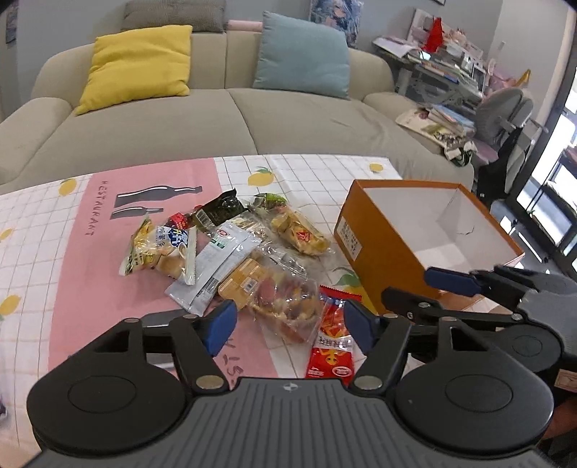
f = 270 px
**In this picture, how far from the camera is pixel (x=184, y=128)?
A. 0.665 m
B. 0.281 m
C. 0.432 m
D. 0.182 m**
A

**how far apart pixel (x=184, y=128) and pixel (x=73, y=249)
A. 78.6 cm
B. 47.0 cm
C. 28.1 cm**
B

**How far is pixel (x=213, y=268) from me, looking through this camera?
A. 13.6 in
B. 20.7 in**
A

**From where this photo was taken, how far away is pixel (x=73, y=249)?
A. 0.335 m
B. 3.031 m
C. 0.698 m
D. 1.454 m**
A

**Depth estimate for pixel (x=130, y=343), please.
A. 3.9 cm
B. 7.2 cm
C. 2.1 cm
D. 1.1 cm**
B

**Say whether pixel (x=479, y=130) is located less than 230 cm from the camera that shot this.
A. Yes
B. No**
A

